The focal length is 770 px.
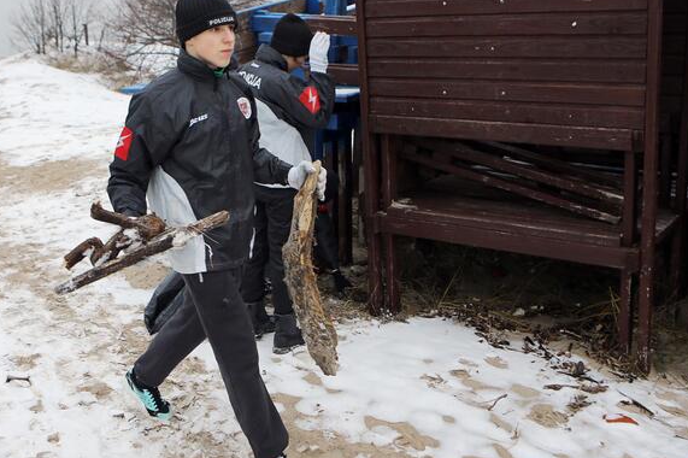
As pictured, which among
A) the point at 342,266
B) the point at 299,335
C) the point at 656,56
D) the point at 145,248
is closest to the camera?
the point at 145,248

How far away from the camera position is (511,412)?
384cm

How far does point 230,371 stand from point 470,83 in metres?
2.28

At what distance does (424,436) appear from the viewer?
358 cm

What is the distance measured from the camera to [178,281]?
169 inches

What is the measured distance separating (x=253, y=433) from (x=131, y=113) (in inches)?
52.6

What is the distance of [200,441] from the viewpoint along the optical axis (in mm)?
3504

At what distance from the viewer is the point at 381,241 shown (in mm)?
5293

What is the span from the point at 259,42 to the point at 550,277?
2846 mm

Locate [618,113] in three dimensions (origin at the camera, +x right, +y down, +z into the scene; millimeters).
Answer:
(1397, -586, 3980)

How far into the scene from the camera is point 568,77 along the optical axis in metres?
4.09

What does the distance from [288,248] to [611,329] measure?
92.5 inches

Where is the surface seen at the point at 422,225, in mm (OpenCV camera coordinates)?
(491, -19, 4871)

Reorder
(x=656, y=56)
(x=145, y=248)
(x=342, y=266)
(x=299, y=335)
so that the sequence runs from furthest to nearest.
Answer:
1. (x=342, y=266)
2. (x=299, y=335)
3. (x=656, y=56)
4. (x=145, y=248)

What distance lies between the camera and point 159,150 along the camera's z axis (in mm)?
2871

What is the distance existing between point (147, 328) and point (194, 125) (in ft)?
6.15

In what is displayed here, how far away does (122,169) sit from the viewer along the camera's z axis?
2.87 meters

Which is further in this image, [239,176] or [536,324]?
[536,324]

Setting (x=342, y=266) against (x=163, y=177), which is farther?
(x=342, y=266)

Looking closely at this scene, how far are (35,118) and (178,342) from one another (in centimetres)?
1048

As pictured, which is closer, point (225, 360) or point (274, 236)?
point (225, 360)

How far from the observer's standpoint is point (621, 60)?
3904 millimetres

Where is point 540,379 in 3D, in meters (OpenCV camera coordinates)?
(1.06, 0.81, 4.22)
